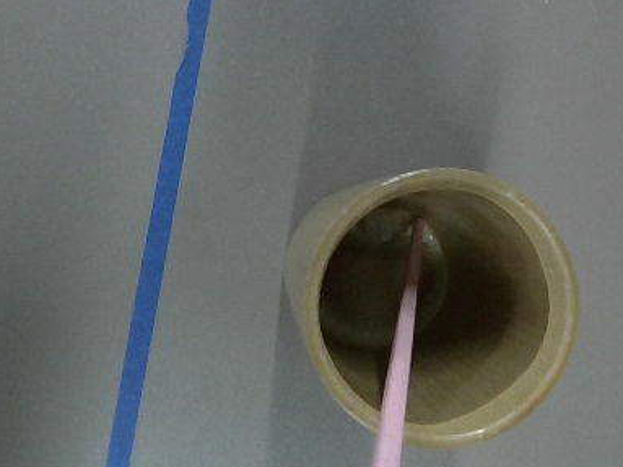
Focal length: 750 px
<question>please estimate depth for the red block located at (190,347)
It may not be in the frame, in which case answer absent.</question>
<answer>absent</answer>
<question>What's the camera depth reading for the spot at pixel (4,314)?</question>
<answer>33.5 centimetres.</answer>
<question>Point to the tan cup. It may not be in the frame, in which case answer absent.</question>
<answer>(562,293)</answer>
